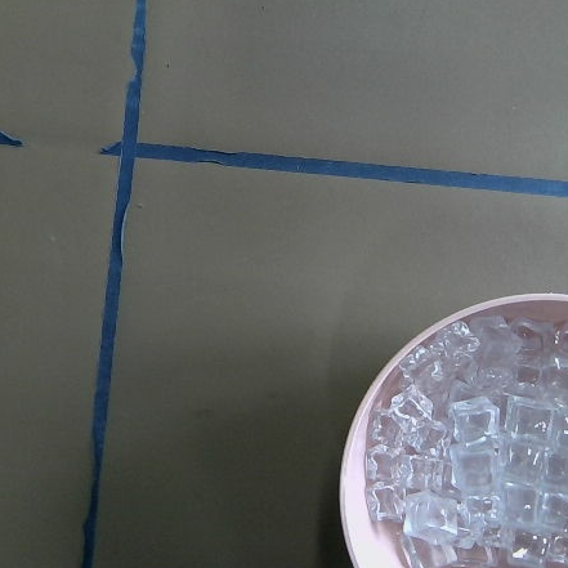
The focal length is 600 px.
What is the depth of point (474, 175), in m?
0.391
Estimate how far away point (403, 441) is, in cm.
34.3
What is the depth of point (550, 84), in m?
0.386
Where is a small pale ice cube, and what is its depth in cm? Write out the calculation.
Position in the image: (385, 499)
Edge pixels: (385, 483), (385, 519)
Span in pixels = 519 - 483 = 36 px
True span ≈ 2.0 cm
Distance from the camera = focal length · true span / span in pixels = 600 · 2.0 / 36 = 33.3 cm
